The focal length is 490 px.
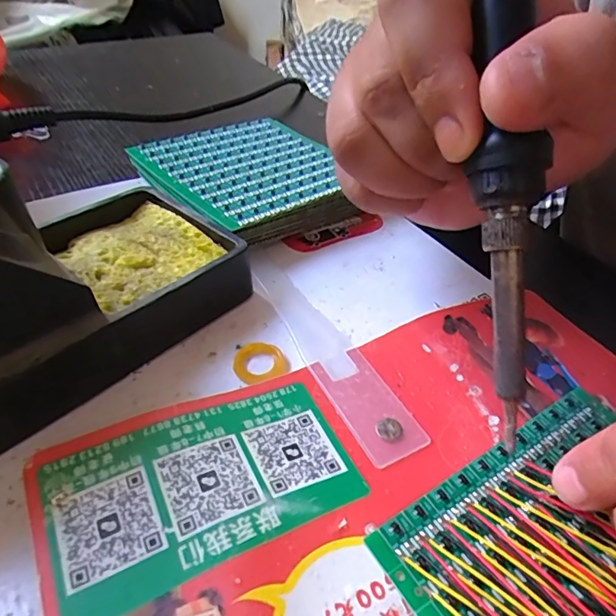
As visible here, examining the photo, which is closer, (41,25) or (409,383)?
(409,383)

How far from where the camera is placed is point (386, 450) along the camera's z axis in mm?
150

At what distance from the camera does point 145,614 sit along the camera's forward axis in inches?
4.43

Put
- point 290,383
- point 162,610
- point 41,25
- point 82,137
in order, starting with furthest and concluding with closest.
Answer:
point 41,25
point 82,137
point 290,383
point 162,610

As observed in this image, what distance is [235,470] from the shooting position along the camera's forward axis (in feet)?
0.453

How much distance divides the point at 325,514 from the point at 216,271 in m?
0.094

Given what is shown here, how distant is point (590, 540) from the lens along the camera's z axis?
0.419ft

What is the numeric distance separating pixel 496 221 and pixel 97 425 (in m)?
0.136

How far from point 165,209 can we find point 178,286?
0.187 ft

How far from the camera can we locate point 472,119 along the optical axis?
4.96 inches

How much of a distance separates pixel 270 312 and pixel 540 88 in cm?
12.2

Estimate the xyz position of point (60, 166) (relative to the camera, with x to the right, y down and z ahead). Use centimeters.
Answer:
(-14.8, -8.5, 29.4)

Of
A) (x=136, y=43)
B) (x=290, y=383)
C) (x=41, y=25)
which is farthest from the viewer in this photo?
(x=41, y=25)

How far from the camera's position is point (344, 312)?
19.9cm

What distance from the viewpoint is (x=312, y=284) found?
21.2cm

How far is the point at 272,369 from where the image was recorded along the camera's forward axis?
0.174 m

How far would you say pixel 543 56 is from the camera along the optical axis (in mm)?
115

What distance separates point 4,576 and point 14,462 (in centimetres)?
3.4

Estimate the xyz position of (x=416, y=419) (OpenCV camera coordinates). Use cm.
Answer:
(3.5, 3.6, 15.9)

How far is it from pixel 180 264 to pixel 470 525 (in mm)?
135

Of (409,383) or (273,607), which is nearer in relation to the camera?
(273,607)

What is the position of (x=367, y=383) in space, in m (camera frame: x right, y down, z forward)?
(0.020, 0.026, 0.168)

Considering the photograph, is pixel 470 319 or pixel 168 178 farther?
pixel 168 178
